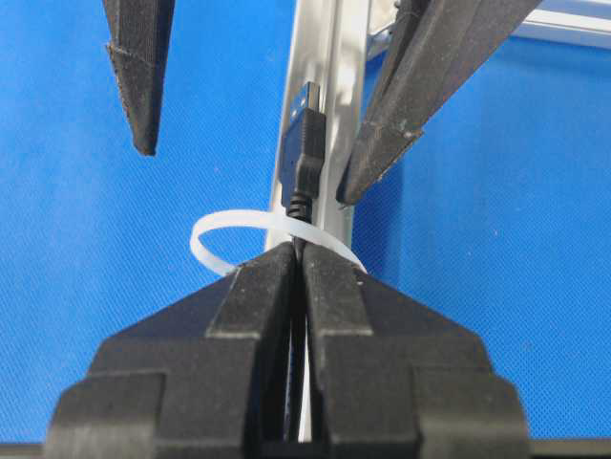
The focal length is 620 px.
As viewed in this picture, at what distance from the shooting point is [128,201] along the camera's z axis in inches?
9.62

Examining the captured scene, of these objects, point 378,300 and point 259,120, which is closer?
point 378,300

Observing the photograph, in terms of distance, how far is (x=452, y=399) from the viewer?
73mm

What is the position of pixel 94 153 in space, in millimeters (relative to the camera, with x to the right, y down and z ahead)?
(-84, -34, 251)

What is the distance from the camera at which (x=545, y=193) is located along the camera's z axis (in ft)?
0.85

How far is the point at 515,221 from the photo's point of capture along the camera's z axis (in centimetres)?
25.2

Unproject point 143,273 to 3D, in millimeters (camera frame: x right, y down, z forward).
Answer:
(-59, 13, 233)

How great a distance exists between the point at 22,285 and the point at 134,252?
0.136 feet

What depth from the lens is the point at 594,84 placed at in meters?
0.28

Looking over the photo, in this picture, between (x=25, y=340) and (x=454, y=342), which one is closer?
(x=454, y=342)

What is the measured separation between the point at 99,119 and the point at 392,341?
0.675ft

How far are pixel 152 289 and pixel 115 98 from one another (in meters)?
0.09

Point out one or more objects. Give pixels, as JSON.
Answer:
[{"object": "wire", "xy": [305, 142]}]

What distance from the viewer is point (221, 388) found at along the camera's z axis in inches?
2.91

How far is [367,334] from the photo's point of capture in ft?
0.30

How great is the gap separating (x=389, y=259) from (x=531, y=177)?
0.241 ft

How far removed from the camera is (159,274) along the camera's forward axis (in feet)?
0.77
